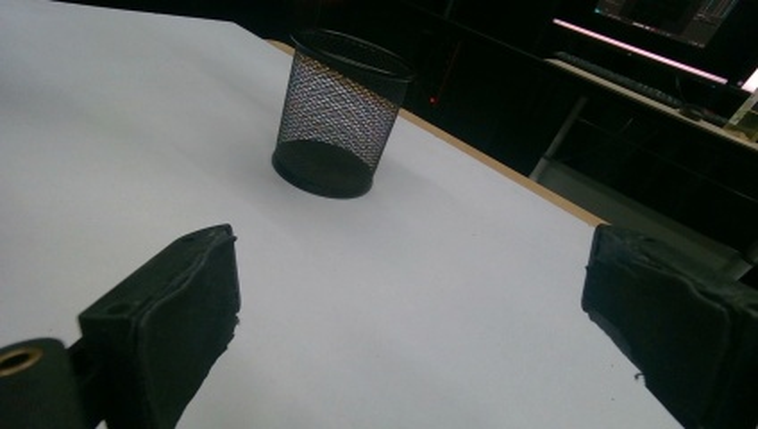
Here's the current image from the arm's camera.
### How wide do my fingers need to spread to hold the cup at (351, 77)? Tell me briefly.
The width of the cup at (351, 77) is 0.075 m.

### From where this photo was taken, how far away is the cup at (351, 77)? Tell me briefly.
The distance between the lens and the cup at (351, 77) is 0.242 m.

